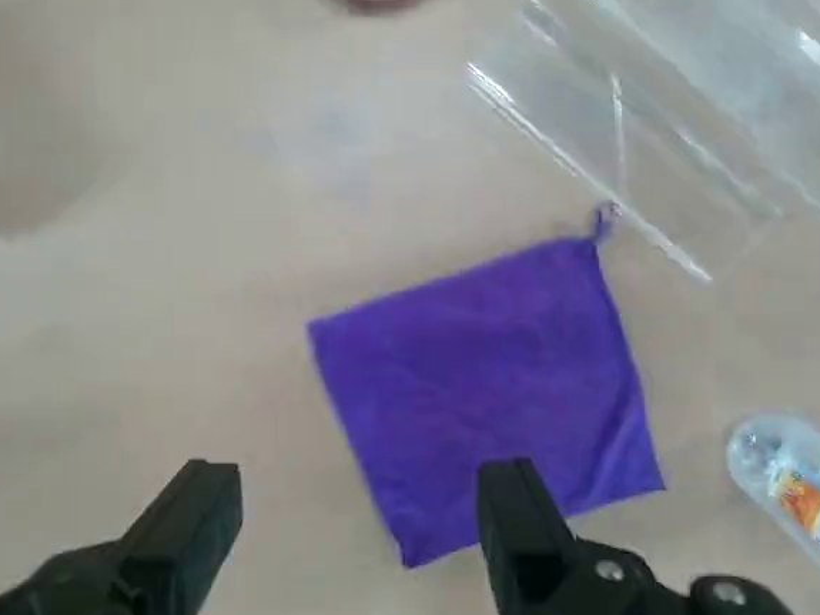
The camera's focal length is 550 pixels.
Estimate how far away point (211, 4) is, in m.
0.481
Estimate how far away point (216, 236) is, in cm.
52.6
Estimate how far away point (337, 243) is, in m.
0.522
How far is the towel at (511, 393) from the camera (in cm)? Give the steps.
Physical size ~ 29.0 cm
Edge pixels: (350, 444), (630, 356)
Size in the image = sqrt((630 - 350)**2 + (444 - 356)**2) = 294 px
Depth = focal length * physical size / size in the image = 550 * 29.0 / 294 = 54.3 cm
